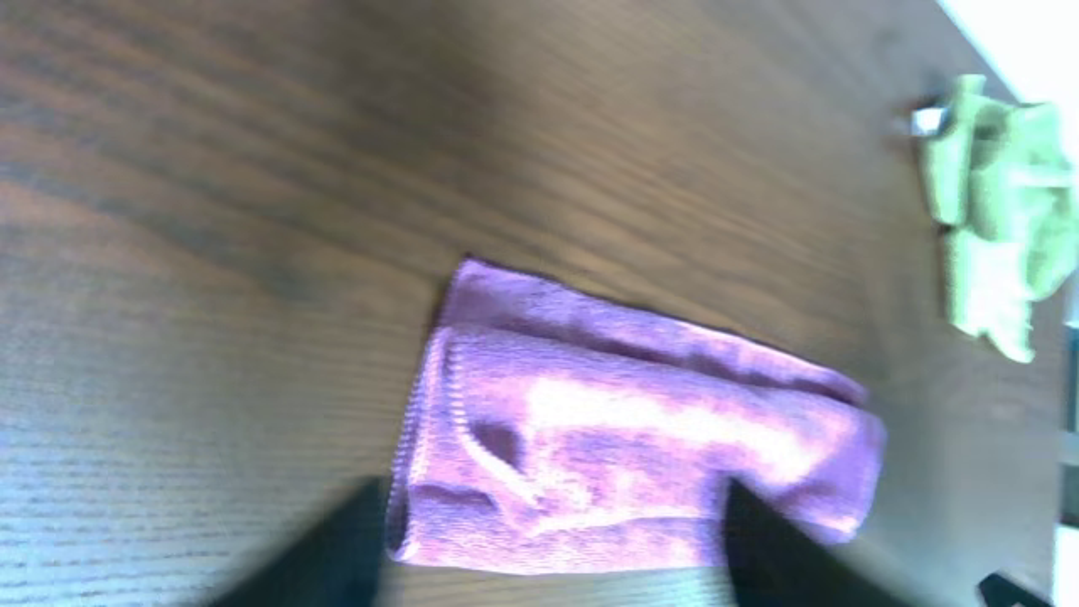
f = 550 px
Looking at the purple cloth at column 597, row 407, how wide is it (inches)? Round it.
Something like 5in.
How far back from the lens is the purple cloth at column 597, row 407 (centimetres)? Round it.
Maybe 23cm.
